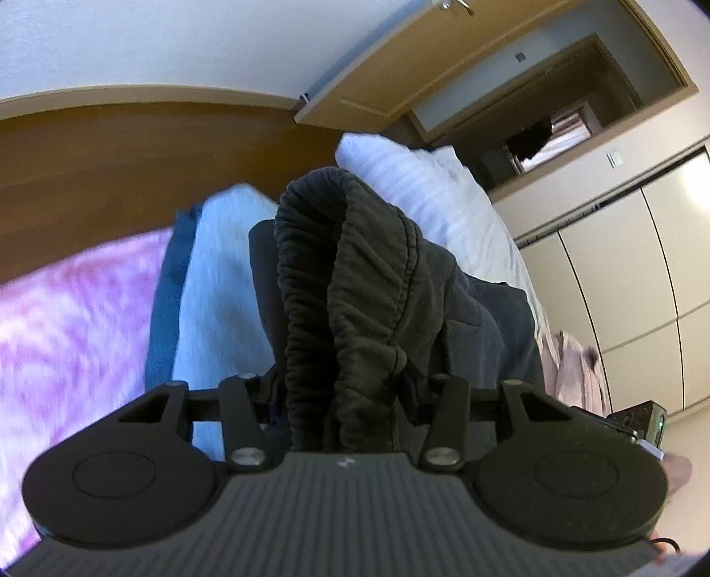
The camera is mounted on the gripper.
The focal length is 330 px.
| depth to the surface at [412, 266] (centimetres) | 14 |
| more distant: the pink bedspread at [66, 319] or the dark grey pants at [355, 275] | pink bedspread |
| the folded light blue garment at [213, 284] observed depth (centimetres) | 25 |
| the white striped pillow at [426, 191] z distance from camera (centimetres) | 57 |
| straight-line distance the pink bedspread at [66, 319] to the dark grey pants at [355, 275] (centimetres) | 24 |
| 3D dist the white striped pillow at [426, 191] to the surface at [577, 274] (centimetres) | 183 |
